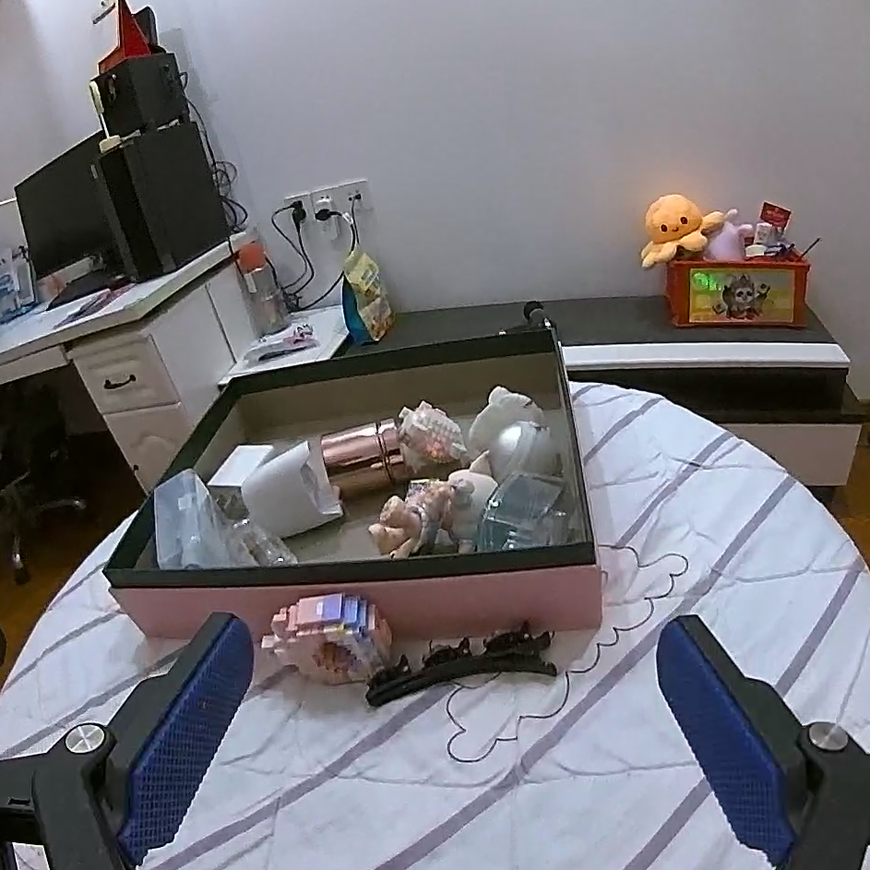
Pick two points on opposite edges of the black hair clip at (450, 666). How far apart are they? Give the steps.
Real size ≈ 8.9 cm
Edges: (368, 681), (547, 650)
Size in pixels = sqrt((547 - 368)^2 + (681 - 650)^2) = 182 px
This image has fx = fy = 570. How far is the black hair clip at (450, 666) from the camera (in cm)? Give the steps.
Distance = focal length * real size / size in pixels = 570 * 8.9 / 182 = 27.9 cm
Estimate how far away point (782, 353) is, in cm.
101.9
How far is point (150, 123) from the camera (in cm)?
105.7
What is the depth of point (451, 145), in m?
1.228
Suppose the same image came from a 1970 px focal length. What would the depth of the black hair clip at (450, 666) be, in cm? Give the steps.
Distance = focal length * real size / size in pixels = 1970 * 8.9 / 182 = 96.3 cm
